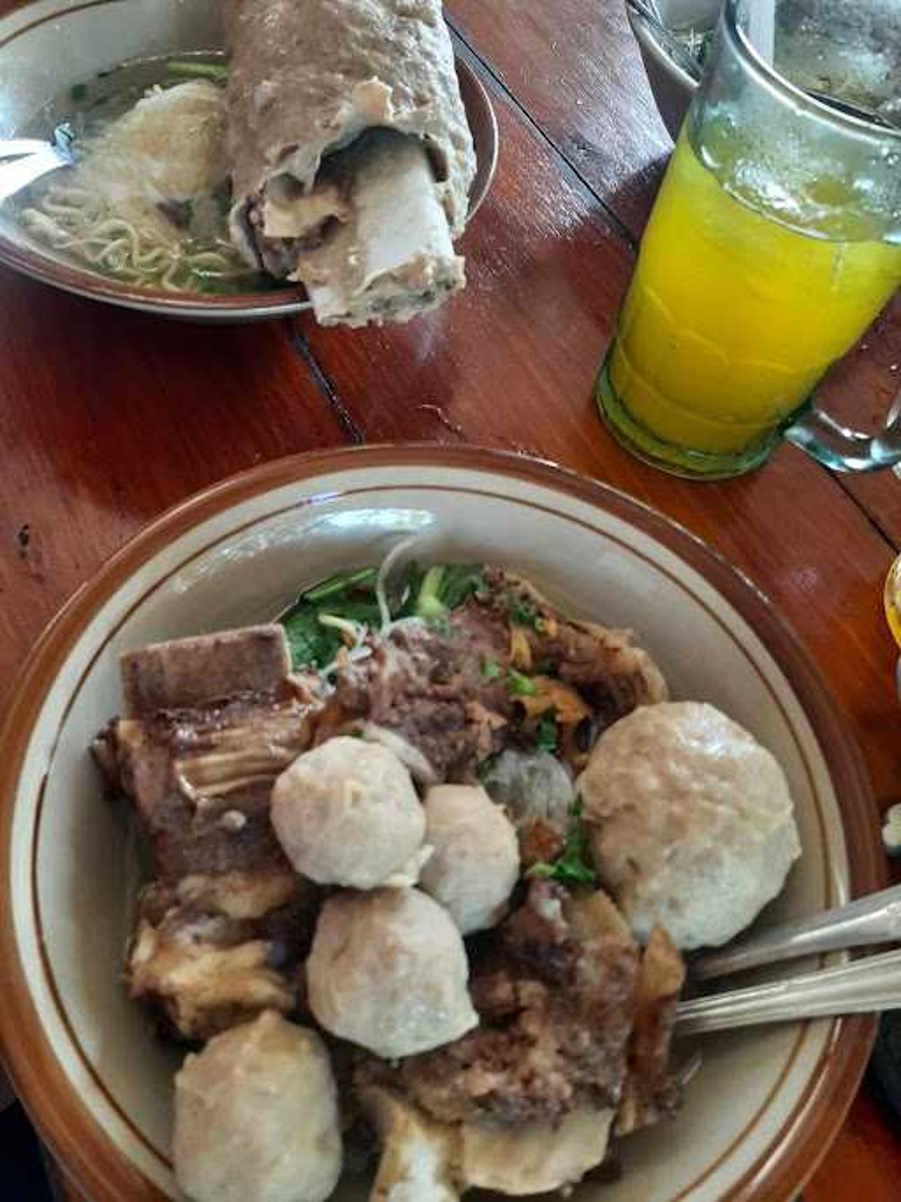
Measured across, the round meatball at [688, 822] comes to 6 cm.
